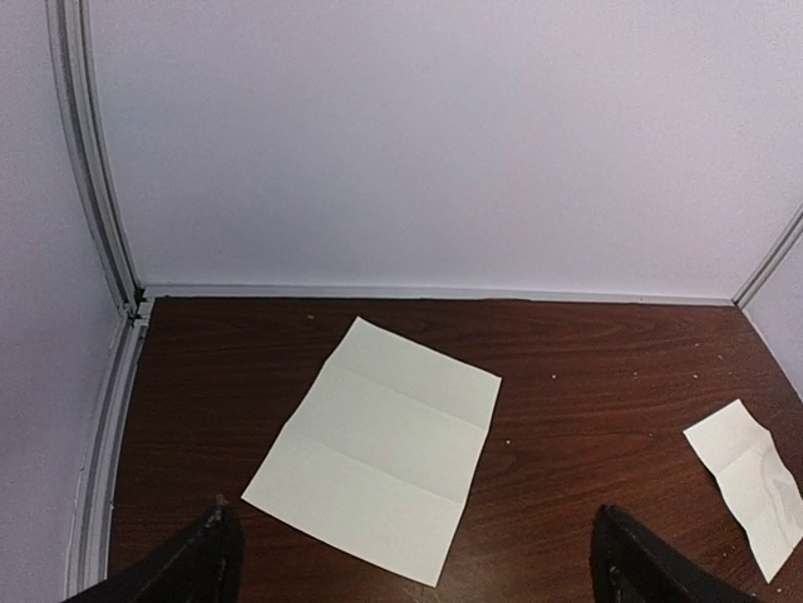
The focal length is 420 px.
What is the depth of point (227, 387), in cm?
40.7
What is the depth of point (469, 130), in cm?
42.8
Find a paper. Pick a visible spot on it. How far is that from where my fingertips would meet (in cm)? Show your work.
Where the fingertips would meet: at (417, 533), depth ≈ 9.3 cm
Paper: at (369, 467), depth ≈ 38.0 cm
Ahead = object depth - fingertip depth = 38.0 - 9.3 = 28.7 cm
Right of the fingertips ≈ -4.2 cm
Down from the fingertips ≈ 9.2 cm
Distance = sqrt(ahead^2 + right^2 + down^2) = sqrt(28.7^2 + (-4.2)^2 + 9.2^2) = 30.4 cm
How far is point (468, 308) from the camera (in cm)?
56.4
